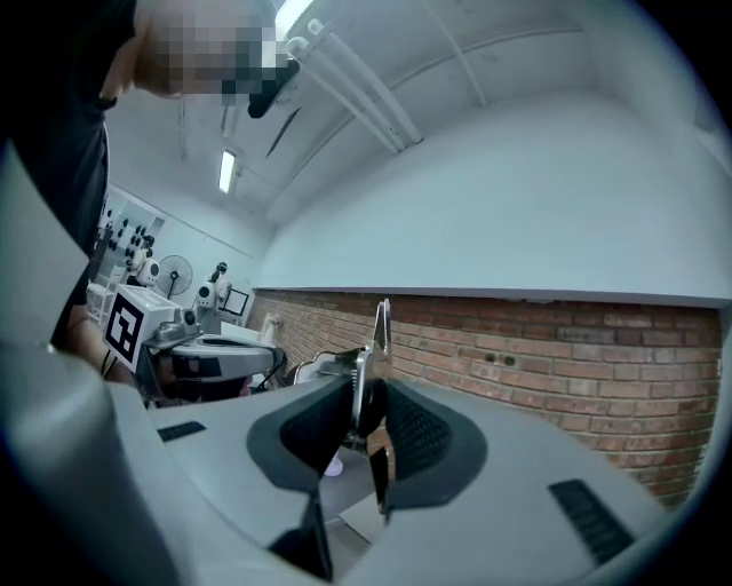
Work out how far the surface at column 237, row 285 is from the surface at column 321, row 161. approx. 3.25 m
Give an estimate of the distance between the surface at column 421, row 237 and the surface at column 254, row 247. approx. 4.24 m
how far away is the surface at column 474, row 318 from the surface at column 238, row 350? approx. 0.74 m
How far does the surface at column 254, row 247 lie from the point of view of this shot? approx. 3.66 m
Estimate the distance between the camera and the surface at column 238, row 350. approx. 0.13 m
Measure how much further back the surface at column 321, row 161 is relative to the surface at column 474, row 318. approx. 1.29 m
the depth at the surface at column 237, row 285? approx. 3.45 m
